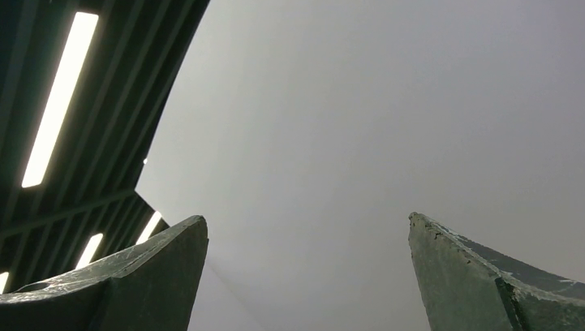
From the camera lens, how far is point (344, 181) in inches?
33.06

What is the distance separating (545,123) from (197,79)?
805 millimetres

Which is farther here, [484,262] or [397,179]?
[397,179]

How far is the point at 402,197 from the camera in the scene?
78.4 centimetres

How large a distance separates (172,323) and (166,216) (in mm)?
1173

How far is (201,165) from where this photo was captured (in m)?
1.051

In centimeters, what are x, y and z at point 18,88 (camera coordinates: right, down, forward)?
(-134.7, -37.5, 179.3)

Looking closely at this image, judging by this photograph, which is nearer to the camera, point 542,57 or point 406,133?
point 542,57

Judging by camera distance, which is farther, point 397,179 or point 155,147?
point 155,147

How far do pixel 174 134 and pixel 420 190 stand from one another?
0.714 metres

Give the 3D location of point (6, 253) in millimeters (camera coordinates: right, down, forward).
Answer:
(-1974, 611, 2480)

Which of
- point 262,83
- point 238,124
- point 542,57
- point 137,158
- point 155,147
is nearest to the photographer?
point 542,57

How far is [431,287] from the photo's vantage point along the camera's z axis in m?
0.118

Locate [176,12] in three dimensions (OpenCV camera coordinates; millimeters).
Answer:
(-665, -878, 2082)

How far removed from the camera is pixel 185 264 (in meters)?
0.121

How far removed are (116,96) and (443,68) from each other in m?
2.002

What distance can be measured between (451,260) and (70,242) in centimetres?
340.5

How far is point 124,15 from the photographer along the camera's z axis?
1.819m

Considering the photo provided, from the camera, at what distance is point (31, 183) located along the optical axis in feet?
6.802

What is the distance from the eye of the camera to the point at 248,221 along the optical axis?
1025mm

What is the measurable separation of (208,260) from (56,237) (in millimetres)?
2168

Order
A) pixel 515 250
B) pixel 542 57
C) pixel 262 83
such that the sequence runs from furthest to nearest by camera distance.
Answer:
pixel 262 83 → pixel 515 250 → pixel 542 57

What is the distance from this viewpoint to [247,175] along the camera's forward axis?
976 millimetres
